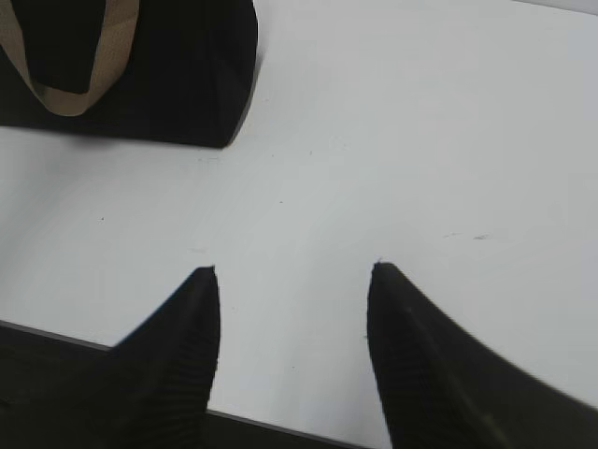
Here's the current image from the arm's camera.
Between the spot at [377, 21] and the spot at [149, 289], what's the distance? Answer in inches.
16.1
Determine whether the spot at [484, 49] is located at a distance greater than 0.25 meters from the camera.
yes
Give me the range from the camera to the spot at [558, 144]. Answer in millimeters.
444
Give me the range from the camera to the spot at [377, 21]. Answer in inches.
21.9
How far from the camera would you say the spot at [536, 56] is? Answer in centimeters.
52.0
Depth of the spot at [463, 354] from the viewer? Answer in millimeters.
79
